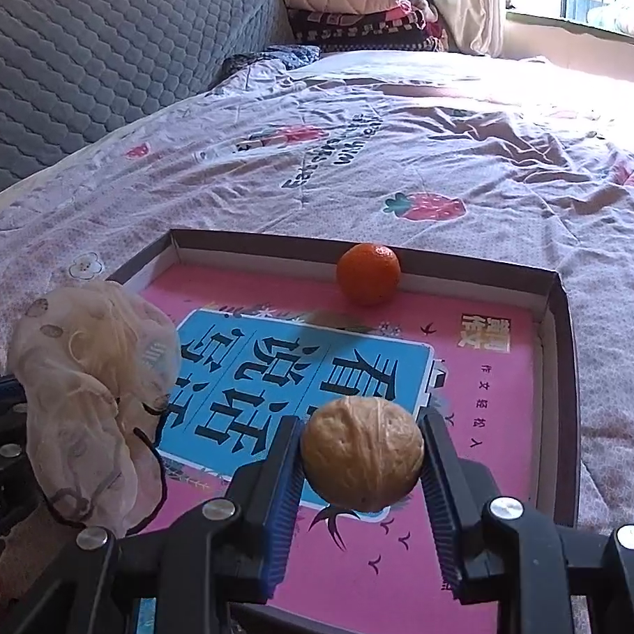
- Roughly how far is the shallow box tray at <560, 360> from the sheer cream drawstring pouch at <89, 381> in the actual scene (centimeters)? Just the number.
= 20.7
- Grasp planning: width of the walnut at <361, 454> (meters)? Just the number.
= 0.029
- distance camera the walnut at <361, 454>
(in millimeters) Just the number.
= 97
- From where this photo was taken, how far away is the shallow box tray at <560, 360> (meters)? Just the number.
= 0.206
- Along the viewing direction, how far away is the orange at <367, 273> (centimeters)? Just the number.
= 26.2
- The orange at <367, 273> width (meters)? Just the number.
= 0.041
